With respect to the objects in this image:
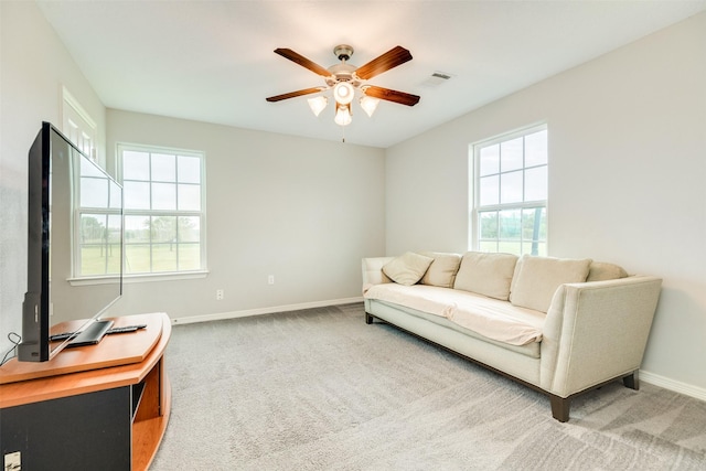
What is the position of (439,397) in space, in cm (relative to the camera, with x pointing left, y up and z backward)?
(-58, -108, -214)

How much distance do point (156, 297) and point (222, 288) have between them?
28.1 inches

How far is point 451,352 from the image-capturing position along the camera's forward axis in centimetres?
273

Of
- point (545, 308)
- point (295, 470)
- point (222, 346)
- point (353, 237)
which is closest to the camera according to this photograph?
point (295, 470)

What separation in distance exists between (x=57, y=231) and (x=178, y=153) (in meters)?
2.89

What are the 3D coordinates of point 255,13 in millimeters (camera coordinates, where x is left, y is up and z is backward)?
(608, 1381, -2008)

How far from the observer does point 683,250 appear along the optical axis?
215 centimetres

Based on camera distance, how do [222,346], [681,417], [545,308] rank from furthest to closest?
[222,346]
[545,308]
[681,417]

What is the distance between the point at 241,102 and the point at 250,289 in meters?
2.28

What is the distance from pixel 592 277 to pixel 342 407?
2.03 metres

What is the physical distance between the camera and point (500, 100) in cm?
334

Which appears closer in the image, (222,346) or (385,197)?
(222,346)

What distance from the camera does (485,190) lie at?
3.66 m

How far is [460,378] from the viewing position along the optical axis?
2.41 m

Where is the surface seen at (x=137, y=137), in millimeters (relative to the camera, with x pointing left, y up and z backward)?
(2431, 1107, -3633)

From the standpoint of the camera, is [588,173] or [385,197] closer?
[588,173]

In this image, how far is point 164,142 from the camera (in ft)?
12.4

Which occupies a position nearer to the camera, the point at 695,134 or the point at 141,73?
the point at 695,134

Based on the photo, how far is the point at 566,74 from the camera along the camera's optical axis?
277 cm

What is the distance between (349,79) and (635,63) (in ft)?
6.93

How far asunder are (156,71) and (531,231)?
12.1ft

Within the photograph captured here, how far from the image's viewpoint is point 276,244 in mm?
4395

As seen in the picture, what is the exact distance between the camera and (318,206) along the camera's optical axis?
468 cm
